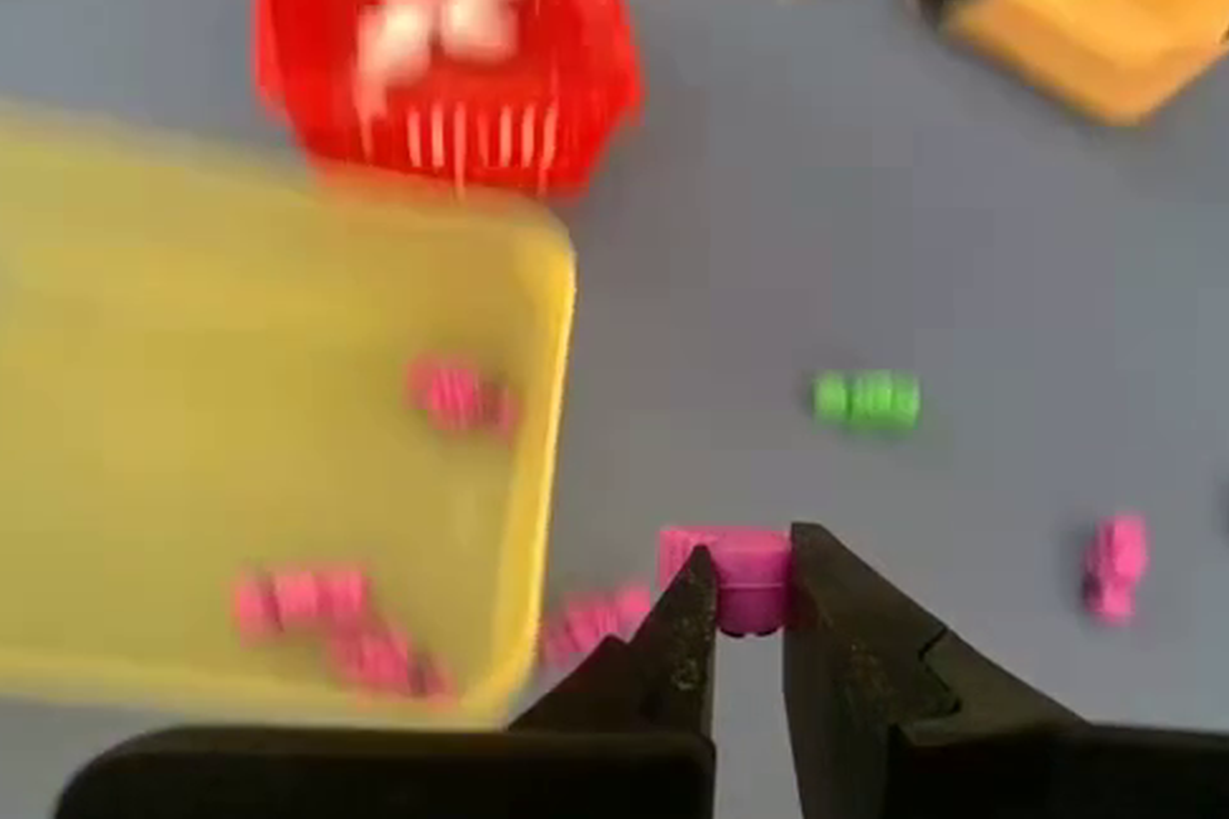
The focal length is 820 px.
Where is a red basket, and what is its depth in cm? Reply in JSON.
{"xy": [504, 125], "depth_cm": 25.0}
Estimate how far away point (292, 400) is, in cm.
24.8
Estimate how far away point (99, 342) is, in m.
0.243
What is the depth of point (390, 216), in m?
0.211
